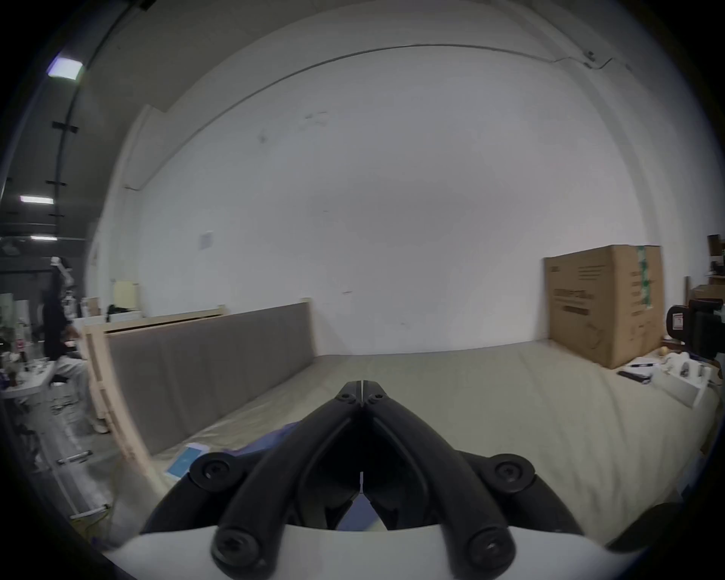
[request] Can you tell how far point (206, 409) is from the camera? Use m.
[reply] approx. 0.503 metres
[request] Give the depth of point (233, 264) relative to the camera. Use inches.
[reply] approx. 61.2 inches
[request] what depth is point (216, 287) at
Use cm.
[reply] approx. 161.9 centimetres
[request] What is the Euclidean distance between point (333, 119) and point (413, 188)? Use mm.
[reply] approx. 891 millimetres
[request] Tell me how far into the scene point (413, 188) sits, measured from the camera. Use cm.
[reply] approx. 119.7 centimetres
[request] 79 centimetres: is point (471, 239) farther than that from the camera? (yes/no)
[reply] yes
